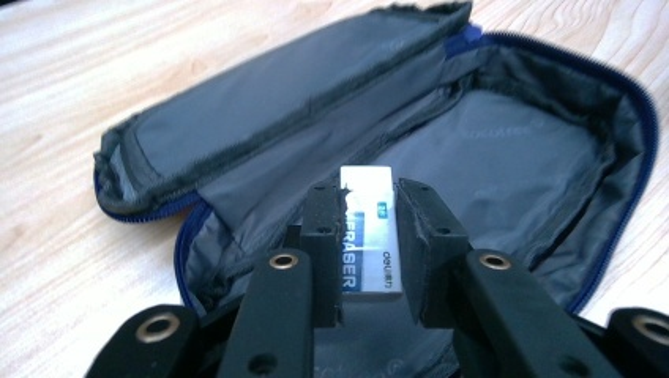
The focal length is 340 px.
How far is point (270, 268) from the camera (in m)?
0.069
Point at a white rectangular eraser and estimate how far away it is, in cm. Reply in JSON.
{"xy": [366, 232], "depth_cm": 10.5}
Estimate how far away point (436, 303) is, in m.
0.079
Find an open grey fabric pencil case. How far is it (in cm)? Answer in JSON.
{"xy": [507, 150], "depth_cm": 18.5}
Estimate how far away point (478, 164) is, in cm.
18.2
